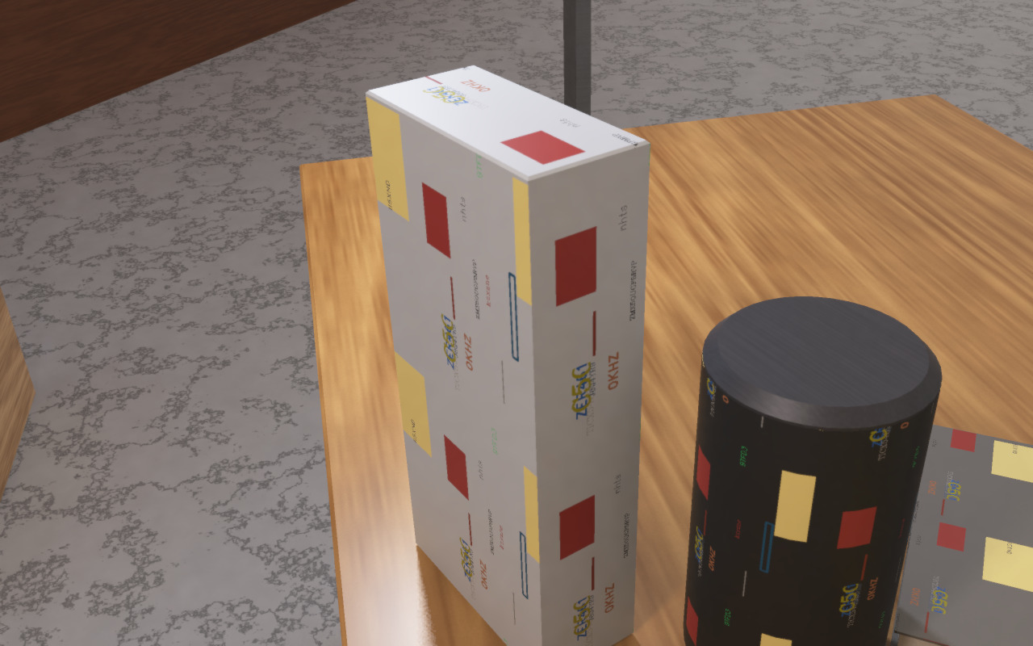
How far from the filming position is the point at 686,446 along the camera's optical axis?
455mm

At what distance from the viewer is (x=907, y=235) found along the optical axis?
0.620 m

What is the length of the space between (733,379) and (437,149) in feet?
0.338

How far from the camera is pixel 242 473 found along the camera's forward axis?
164.1 cm

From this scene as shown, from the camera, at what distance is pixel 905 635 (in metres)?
0.341

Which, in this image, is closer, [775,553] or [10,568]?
[775,553]

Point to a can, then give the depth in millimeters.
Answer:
(805, 473), 279 millimeters

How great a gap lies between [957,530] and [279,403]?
1532mm

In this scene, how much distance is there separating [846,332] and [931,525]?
12.3cm

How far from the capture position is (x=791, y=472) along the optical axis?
0.281 meters

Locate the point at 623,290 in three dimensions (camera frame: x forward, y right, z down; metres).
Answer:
(0.289, 0.030, -0.009)

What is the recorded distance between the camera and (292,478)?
64.04 inches

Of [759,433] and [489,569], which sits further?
[489,569]

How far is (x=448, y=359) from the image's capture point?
32.6cm

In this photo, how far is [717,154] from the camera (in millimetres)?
736

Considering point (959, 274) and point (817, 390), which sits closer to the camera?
point (817, 390)

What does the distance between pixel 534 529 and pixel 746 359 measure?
81mm

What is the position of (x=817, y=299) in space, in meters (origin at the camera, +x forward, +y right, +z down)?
(0.318, 0.092, -0.007)
